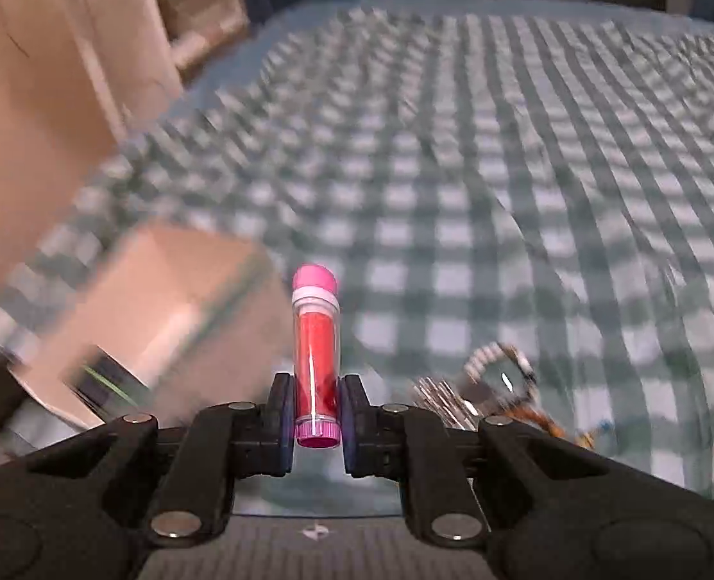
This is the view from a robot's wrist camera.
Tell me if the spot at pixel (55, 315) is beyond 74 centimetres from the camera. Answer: No.
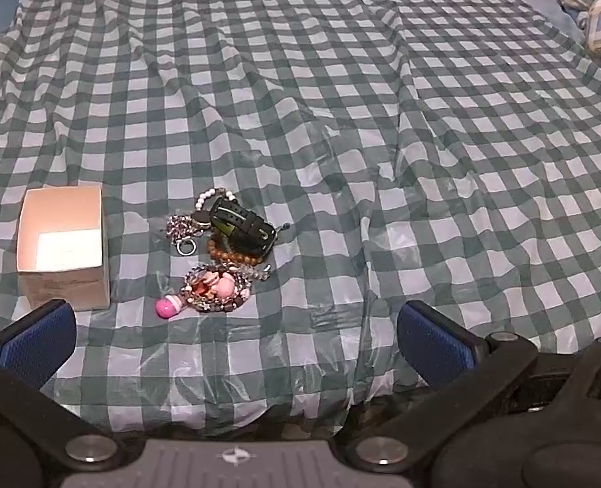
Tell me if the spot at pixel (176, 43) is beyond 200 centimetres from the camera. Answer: No.
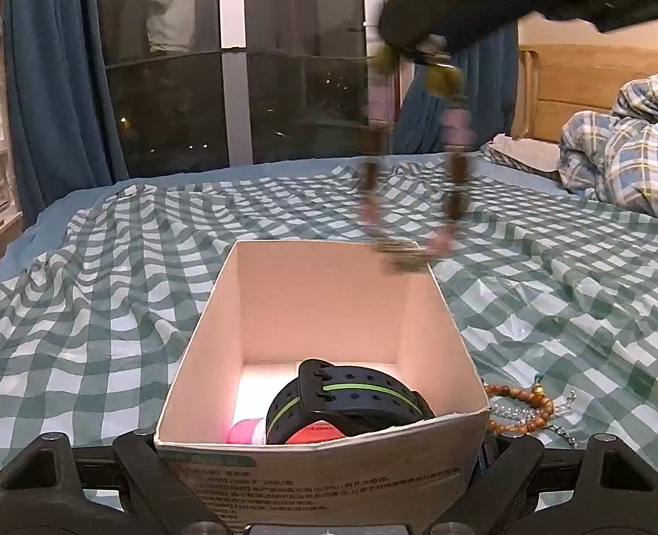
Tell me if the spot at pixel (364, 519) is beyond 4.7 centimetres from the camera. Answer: Yes.
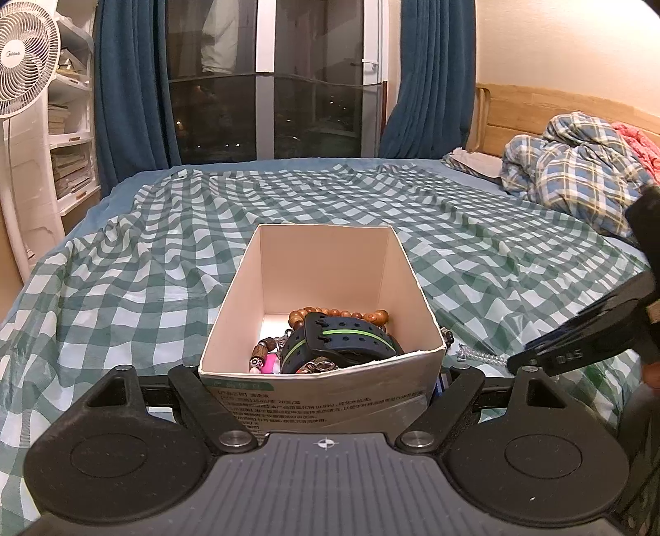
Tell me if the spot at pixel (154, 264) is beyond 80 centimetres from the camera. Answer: No.
